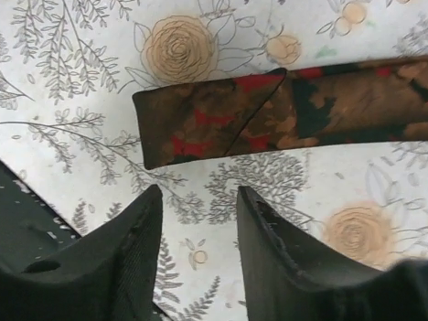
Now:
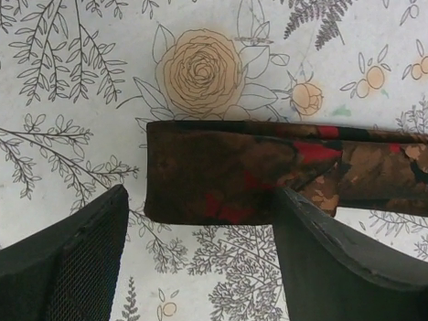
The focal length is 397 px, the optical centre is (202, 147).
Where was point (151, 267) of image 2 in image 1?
[174, 220]
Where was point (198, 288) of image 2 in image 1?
[223, 236]
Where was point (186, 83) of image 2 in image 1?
[167, 62]
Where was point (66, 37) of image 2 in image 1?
[71, 51]
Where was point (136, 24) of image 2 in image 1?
[118, 27]
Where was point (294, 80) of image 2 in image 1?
[266, 36]
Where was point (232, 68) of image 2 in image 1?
[204, 40]
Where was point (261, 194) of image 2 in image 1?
[215, 126]
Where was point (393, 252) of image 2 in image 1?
on the gripper
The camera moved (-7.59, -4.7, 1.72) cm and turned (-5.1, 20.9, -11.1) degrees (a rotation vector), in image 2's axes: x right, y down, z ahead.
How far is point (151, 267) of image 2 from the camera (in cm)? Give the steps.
Match in image 1: (174, 220)
Lens distortion: small
With the camera's turn undone = (174, 220) rotated by (5.1, -20.9, 11.1) degrees = (8, 167)
Parallax in x = 8 - 151 = -143 px
Pixels from centre = 8 - 202 = -194 px
Depth = (focal length · move right - pixels from centre · move ahead) / parallax = (397 · (-7.59) - (-194) · 1.72) / (-143) = (-3013.23 - (-333.68)) / (-143) = -2679.55 / (-143) = 18.7 cm
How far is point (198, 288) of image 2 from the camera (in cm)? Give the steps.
Match in image 1: (223, 236)
Lens distortion: small
With the camera's turn undone = (223, 236) rotated by (5.1, -20.9, 11.1) degrees = (60, 191)
Parallax in x = 60 - 198 = -138 px
Pixels from centre = 60 - 202 = -142 px
Depth = (focal length · move right - pixels from centre · move ahead) / parallax = (397 · (-7.59) - (-142) · 1.72) / (-138) = (-3013.23 - (-244.24)) / (-138) = -2768.99 / (-138) = 20.1 cm
